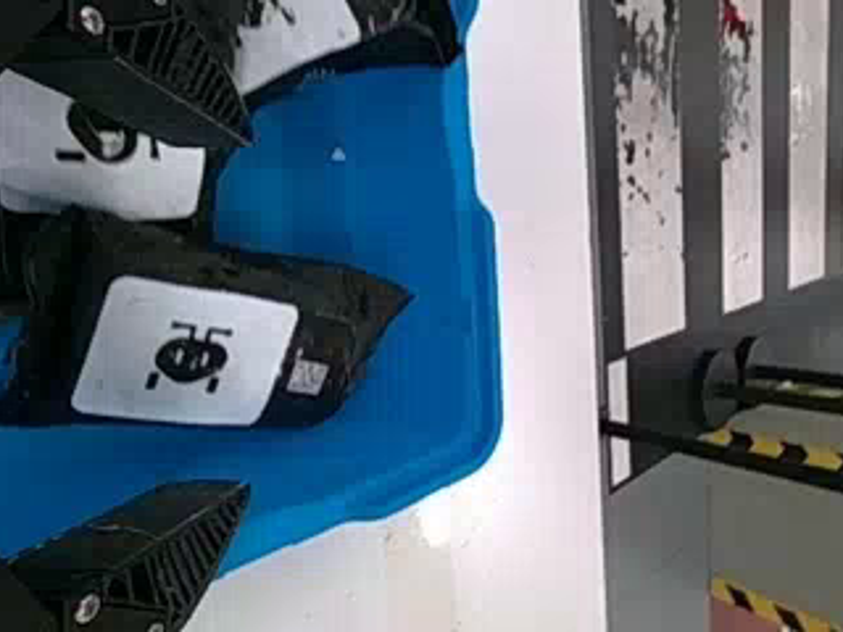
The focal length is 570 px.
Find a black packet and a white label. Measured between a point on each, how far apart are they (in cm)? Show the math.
Black packet: at (109, 369), depth ≈ 19.3 cm
White label: at (188, 348), depth ≈ 20.5 cm
Difference across the image ≈ 2.2 cm
Depth difference = 20.5 - 19.3 = 1.2 cm
Total distance = √(difference across the image² + depth difference²) = √(2.2² + 1.2²) = 2.5 cm
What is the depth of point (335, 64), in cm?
24.2
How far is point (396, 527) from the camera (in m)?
0.323
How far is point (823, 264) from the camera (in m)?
3.145
